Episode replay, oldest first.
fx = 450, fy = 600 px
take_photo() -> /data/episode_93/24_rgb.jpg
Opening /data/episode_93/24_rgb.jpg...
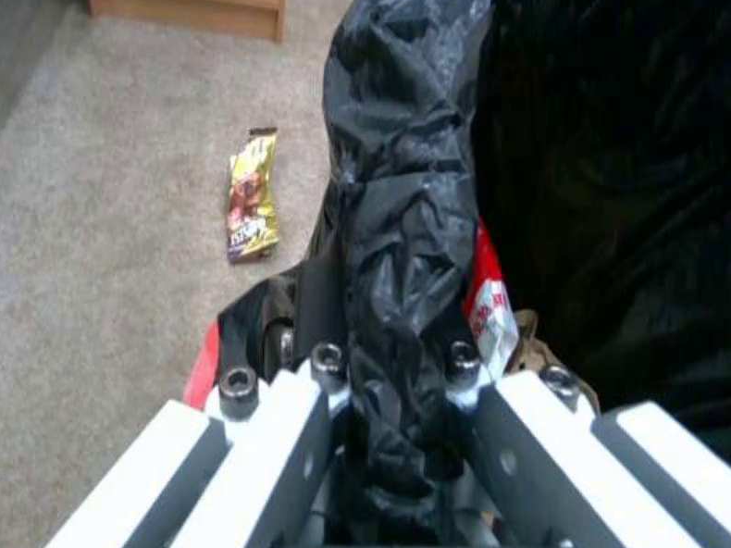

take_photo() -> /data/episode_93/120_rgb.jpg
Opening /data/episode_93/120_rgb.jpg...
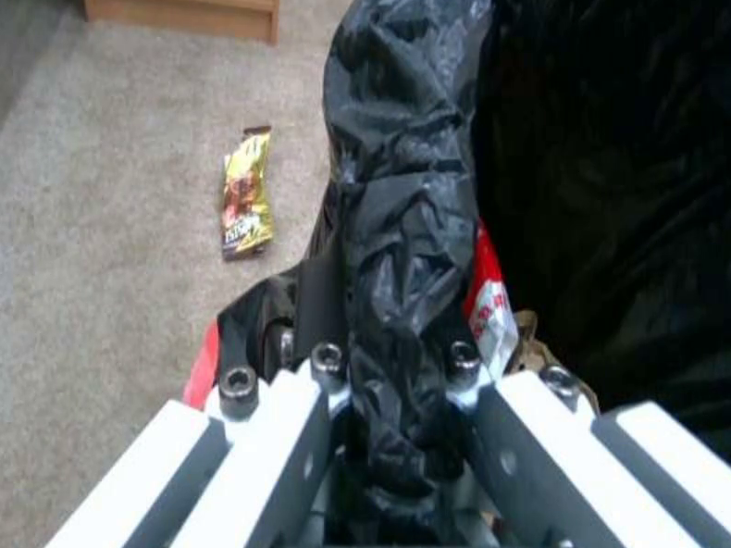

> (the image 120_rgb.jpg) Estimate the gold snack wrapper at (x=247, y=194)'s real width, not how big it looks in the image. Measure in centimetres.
Probably around 7.0 cm.
